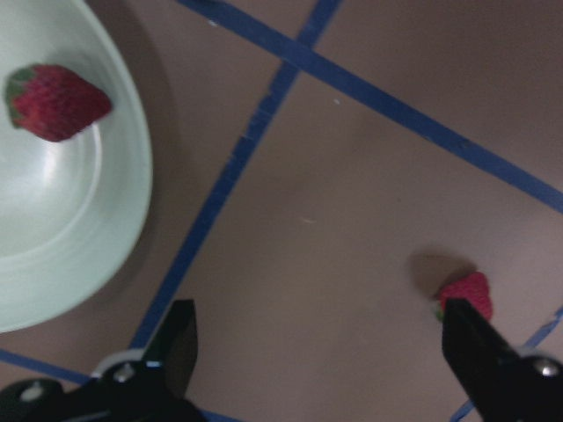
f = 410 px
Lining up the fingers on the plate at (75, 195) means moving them 0.119m to the left and 0.035m up.
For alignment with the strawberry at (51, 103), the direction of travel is left.
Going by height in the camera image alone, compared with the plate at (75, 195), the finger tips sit lower.
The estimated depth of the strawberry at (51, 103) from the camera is 0.163m.
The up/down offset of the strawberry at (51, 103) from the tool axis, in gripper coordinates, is 0.079m up.
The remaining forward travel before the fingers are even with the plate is 0.052m.
